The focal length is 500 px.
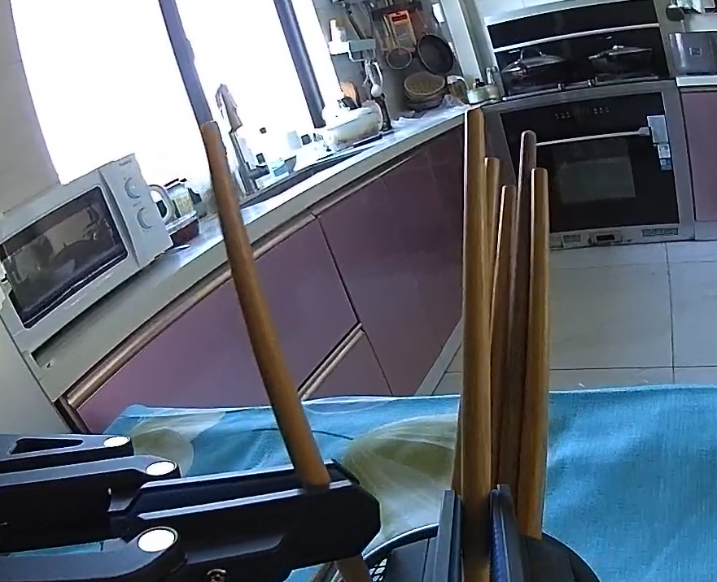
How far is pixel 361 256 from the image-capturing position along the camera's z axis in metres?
1.351

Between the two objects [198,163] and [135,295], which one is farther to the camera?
[198,163]

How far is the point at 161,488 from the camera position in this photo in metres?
0.100

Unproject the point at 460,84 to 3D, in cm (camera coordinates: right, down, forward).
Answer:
(49.5, -114.9, 254.7)

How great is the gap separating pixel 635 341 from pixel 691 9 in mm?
1835

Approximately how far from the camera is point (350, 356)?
4.090 ft

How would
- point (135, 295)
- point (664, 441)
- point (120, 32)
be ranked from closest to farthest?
point (664, 441) < point (135, 295) < point (120, 32)

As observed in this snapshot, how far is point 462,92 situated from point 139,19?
1703 mm

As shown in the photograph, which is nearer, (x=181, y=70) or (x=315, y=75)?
(x=181, y=70)

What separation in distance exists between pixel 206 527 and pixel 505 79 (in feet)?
8.470

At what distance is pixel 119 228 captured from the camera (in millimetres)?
958

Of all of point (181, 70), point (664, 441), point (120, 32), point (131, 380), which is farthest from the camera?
point (181, 70)

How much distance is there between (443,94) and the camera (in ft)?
8.498

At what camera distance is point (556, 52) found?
2152 millimetres

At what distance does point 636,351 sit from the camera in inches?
56.56

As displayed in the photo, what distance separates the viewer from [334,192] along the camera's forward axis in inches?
50.54

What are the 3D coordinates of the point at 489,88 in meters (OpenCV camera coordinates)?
(0.630, -1.099, 2.440)

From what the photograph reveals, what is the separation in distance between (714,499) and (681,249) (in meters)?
2.187

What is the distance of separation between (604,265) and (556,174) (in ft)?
1.628

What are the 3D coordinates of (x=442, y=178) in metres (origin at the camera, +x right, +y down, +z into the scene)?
(0.304, -0.437, 1.869)

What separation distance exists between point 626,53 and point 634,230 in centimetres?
87.1

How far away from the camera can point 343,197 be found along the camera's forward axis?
51.28 inches

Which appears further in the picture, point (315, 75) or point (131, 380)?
point (315, 75)
